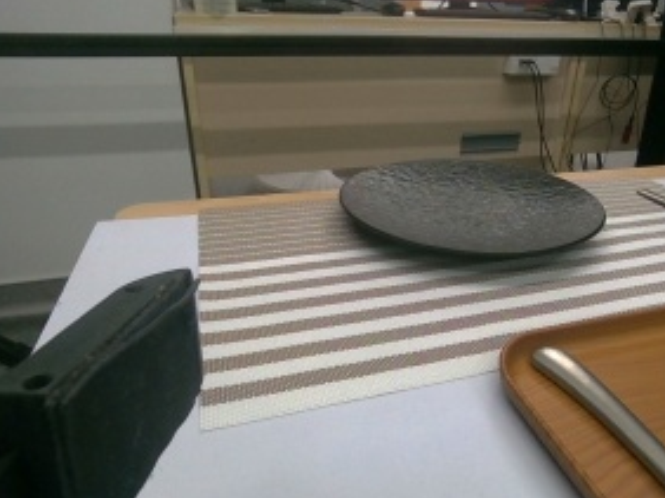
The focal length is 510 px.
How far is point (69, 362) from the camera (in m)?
0.062
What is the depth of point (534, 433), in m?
0.217
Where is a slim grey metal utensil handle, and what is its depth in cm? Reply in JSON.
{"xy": [562, 369], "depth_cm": 24.0}
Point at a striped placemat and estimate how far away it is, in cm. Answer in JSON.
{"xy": [347, 317], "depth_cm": 29.0}
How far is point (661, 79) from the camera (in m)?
1.434
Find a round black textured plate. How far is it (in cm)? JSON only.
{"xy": [489, 208], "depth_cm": 42.9}
